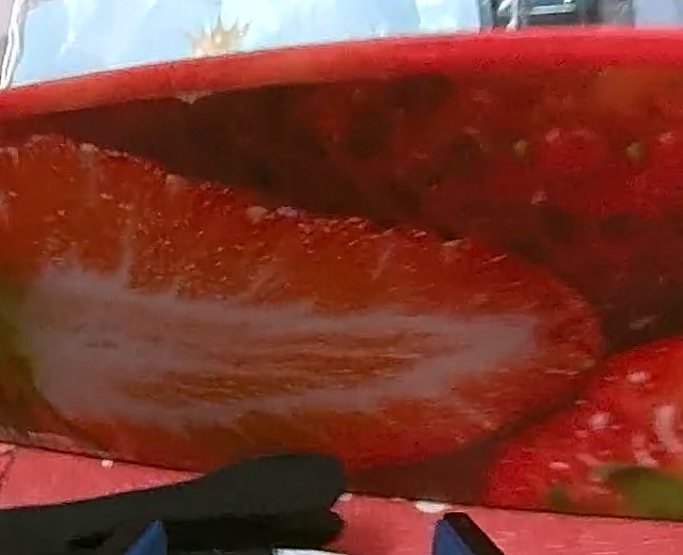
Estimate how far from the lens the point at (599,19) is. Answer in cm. Estimated at 25.7 centimetres.
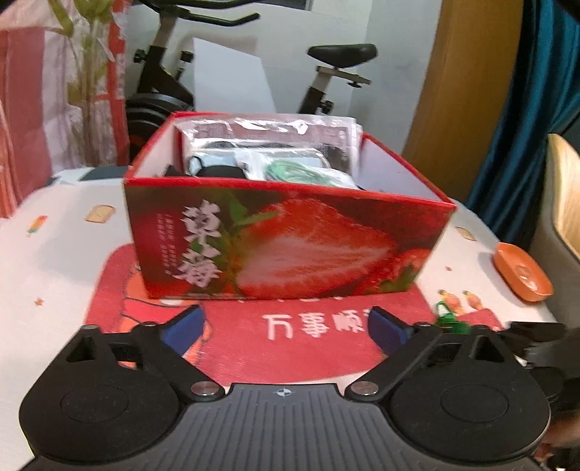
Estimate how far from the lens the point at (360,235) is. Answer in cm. Estimated at 23.8 centimetres.
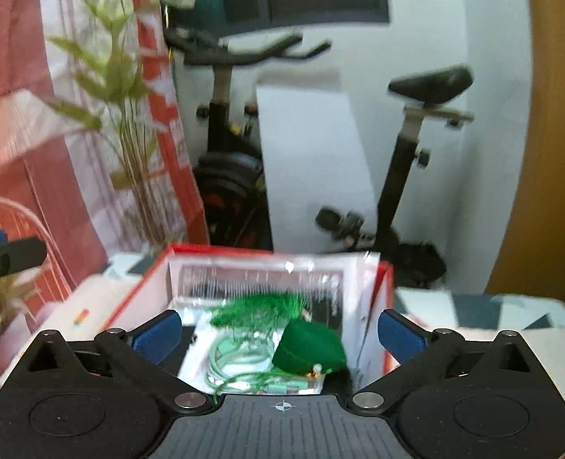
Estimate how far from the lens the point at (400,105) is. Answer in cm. Estimated at 97.6 centimetres.
